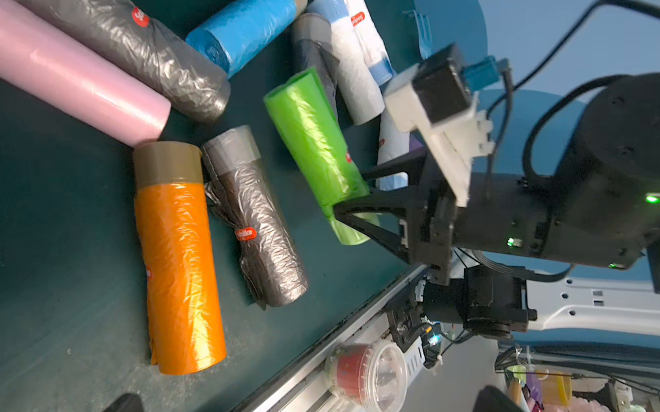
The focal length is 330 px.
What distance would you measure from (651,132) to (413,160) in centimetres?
14.3

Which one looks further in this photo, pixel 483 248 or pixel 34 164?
pixel 483 248

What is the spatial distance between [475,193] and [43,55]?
0.279m

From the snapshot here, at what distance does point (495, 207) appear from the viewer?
0.234 m

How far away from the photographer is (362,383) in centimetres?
31.4

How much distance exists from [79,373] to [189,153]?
14.7 centimetres

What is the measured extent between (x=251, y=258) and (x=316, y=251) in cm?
10.2

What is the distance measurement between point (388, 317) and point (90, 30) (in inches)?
16.39

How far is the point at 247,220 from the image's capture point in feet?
0.867

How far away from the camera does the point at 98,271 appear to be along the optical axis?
20.5 cm

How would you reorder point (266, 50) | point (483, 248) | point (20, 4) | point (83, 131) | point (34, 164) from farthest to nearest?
point (266, 50) → point (483, 248) → point (83, 131) → point (34, 164) → point (20, 4)

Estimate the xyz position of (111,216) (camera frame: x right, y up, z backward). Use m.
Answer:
(-0.151, -0.007, -0.215)

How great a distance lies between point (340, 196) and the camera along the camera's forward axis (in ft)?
0.946

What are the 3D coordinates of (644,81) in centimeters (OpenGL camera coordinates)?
(15.2, 5.6, -17.0)

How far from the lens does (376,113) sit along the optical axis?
42.4cm

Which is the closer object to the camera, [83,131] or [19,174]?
[19,174]

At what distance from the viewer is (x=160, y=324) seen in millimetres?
210

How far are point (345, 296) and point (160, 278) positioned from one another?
23.3 cm

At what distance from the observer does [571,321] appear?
1.332ft

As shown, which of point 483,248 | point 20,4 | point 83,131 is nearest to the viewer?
point 20,4

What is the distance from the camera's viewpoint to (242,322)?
28.4cm

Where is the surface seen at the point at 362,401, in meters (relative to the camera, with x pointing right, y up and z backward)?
(0.030, -0.176, -0.315)
